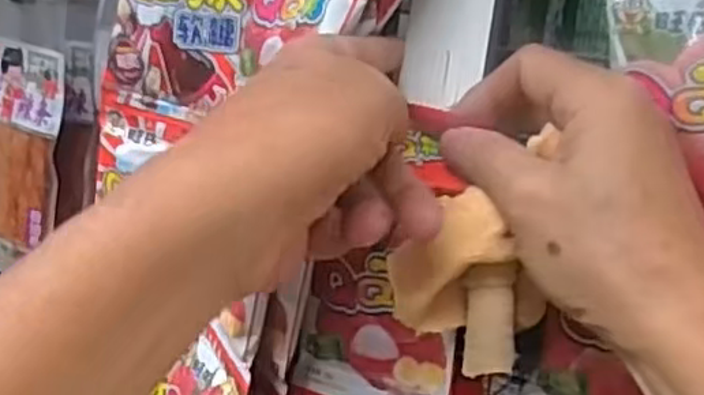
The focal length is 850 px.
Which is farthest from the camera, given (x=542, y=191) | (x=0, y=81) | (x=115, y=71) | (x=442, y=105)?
(x=0, y=81)

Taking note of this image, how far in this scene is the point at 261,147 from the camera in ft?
0.837

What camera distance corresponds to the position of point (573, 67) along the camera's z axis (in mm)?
337

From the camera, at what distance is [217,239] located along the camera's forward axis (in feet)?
0.787

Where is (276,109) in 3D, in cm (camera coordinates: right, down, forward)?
(-2.4, -2.8, 27.0)

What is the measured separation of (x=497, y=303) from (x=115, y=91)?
247 millimetres

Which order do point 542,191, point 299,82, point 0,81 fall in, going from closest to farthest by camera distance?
point 299,82 < point 542,191 < point 0,81

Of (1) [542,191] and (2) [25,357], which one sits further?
(1) [542,191]

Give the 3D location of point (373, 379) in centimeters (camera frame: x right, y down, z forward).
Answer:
(1.0, 8.6, 40.6)

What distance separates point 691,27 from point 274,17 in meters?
0.180

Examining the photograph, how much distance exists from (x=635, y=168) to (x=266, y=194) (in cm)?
14.1

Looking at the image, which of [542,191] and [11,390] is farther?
[542,191]

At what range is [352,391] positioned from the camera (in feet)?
1.363

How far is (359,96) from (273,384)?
19.0cm

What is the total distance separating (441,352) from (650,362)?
105mm

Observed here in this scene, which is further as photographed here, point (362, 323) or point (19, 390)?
point (362, 323)

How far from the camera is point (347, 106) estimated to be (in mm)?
275

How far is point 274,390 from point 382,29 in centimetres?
18.2

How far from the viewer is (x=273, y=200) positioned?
253mm

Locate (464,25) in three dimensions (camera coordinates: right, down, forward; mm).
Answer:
(51, -78, 388)

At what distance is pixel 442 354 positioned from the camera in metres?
0.378

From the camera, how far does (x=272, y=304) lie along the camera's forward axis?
0.398 meters

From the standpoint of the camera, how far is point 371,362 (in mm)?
404
